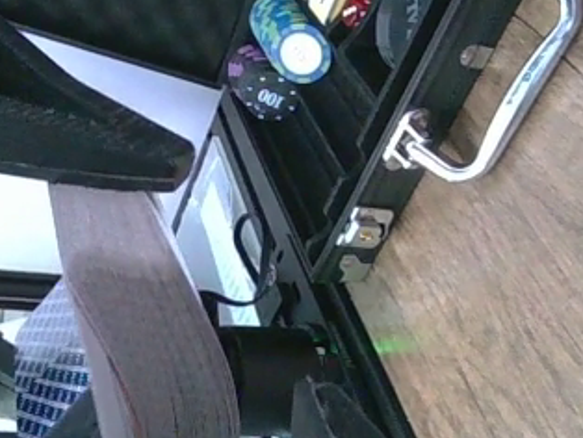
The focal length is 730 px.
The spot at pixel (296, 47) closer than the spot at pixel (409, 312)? nope
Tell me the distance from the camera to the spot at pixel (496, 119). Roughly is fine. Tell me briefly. Around 325 millimeters.
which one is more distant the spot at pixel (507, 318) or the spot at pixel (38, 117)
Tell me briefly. It would be the spot at pixel (507, 318).
